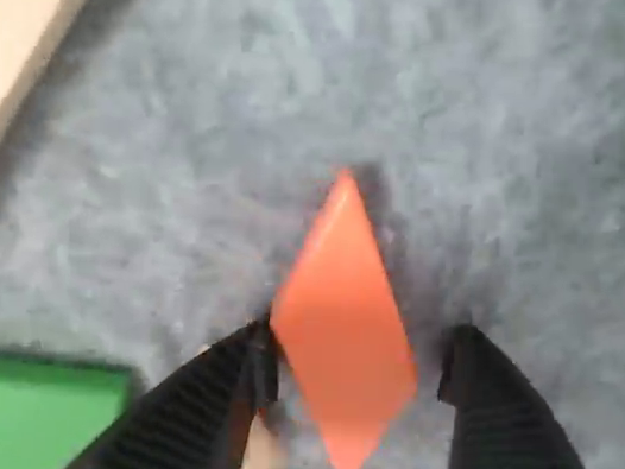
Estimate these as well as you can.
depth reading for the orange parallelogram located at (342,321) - 107 millimeters
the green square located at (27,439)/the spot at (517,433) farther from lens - the green square located at (27,439)
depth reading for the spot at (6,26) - 82 millimeters
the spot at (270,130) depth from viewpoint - 100 millimeters
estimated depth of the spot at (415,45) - 95 millimeters
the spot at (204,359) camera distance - 104 millimeters
